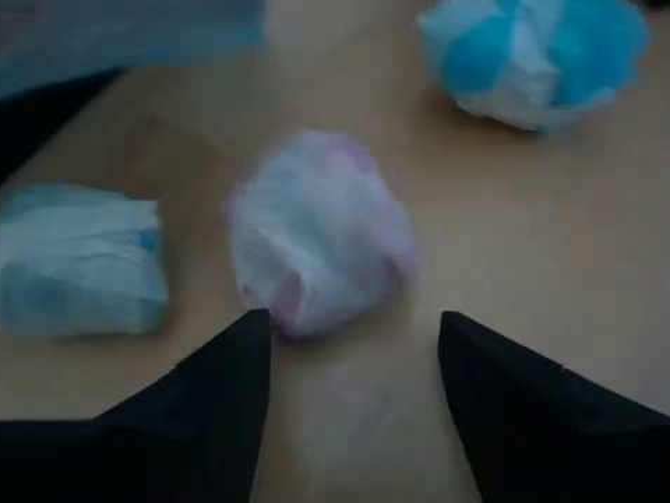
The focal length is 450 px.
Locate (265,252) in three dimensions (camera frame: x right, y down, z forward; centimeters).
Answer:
(-1.8, 0.0, 11.6)

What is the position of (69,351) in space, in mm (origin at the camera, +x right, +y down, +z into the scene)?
(-78, 29, 127)

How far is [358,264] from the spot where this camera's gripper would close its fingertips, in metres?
0.017

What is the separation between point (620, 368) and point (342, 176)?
86 mm

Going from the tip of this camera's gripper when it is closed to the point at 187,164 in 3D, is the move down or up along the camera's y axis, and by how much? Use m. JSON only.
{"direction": "up", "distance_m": 0.050}

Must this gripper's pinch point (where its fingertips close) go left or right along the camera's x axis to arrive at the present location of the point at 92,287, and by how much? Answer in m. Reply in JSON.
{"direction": "left", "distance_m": 0.068}

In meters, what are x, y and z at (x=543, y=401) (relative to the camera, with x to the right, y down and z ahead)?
(0.029, 0.021, 0.065)

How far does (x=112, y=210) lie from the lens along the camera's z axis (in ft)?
0.406

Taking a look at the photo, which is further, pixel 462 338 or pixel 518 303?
pixel 518 303

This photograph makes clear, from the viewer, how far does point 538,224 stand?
141 mm

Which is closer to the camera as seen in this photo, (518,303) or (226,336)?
(226,336)

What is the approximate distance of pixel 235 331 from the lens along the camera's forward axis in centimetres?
9.0

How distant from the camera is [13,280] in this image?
111 millimetres

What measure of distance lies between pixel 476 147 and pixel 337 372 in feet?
0.298

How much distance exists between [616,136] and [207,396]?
0.505 feet

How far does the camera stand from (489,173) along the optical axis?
15.2 cm

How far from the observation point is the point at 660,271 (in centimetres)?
13.1

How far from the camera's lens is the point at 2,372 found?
12.1cm

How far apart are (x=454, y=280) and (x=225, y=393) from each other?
8.2 centimetres

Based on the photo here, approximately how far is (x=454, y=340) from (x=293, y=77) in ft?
0.420

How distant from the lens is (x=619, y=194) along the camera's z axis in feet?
0.471

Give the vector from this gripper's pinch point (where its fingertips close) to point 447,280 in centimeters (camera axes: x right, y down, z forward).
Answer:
(2.8, -1.1, 2.3)

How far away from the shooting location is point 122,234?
0.121m

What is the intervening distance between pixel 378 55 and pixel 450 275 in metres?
0.102
